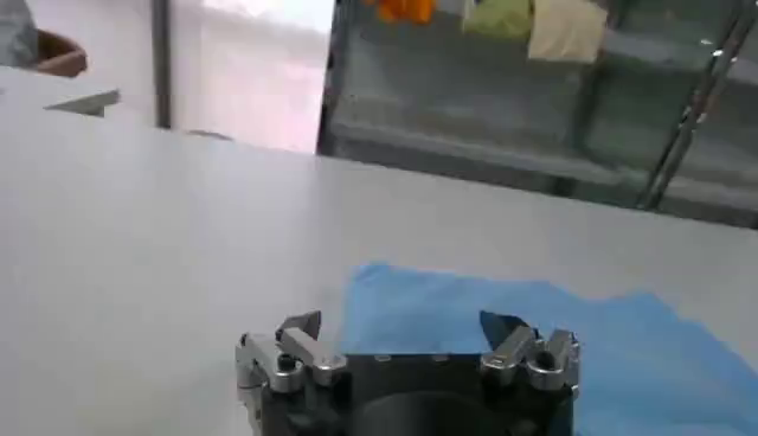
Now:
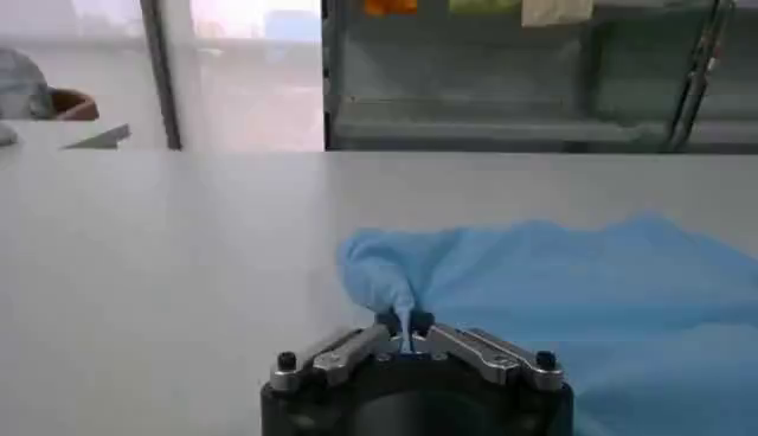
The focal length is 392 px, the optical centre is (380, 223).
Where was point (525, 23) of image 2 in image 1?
[531, 55]
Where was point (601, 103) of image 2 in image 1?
[591, 141]
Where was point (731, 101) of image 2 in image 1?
[709, 160]
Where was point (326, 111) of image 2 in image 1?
[324, 104]
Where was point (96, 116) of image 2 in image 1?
[84, 68]
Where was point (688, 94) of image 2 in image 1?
[674, 146]
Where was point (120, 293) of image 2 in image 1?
[93, 286]
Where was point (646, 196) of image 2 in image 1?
[620, 251]
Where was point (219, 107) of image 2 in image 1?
[216, 81]
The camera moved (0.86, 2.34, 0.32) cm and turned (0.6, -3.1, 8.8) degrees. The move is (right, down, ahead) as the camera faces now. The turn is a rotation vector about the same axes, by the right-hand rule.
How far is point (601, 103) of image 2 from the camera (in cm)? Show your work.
Same point in image 1: (591, 141)
Lens distortion: small
Without the rotation = (591, 141) rotated by (-0.6, 3.1, -8.8) degrees = (603, 109)
Parallax in y = 109 − 103 = 6 px, too small to triangulate
Depth ≈ 143.6 cm
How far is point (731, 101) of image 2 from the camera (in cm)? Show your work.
Same point in image 1: (709, 160)
Lens distortion: small
Without the rotation = (709, 160) rotated by (-0.6, 3.1, -8.8) degrees = (732, 108)
Parallax in y = 108 − 101 = 7 px, too small to triangulate
Depth ≈ 151.5 cm
